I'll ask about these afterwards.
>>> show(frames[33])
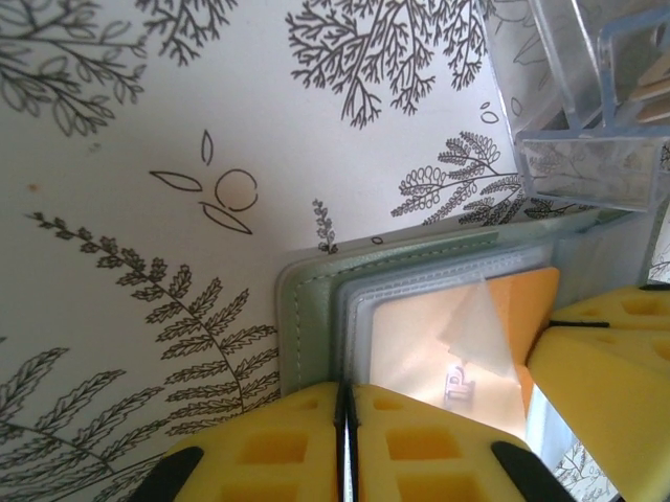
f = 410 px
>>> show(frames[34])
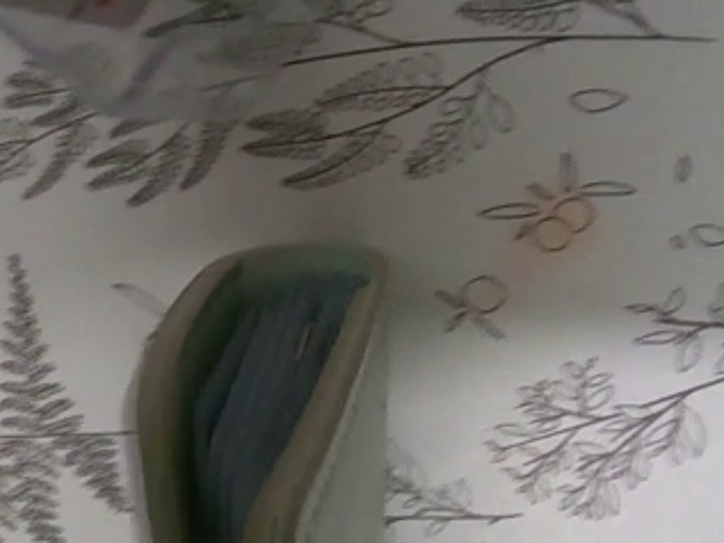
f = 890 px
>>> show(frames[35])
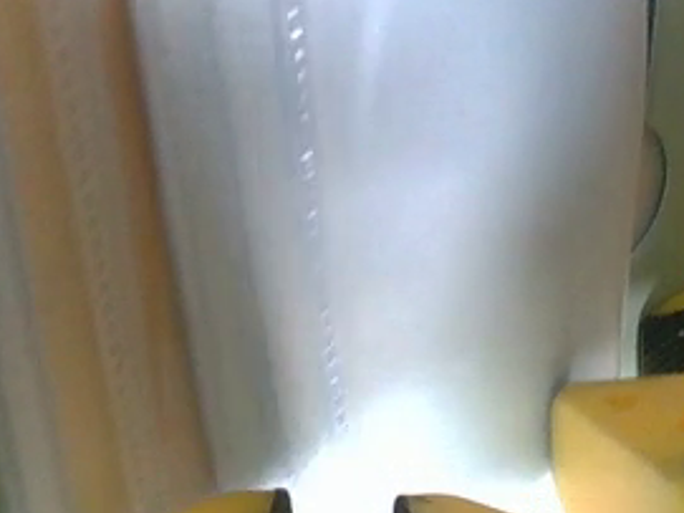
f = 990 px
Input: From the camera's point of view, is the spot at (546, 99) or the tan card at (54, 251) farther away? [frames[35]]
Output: The spot at (546, 99)
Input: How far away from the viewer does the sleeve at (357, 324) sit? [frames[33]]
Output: 85 mm
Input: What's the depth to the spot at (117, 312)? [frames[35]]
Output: 100 mm
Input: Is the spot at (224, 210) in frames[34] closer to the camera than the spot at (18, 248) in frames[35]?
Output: No
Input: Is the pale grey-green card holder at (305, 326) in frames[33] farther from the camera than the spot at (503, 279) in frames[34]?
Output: No
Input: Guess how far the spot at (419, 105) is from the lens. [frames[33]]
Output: 82 mm
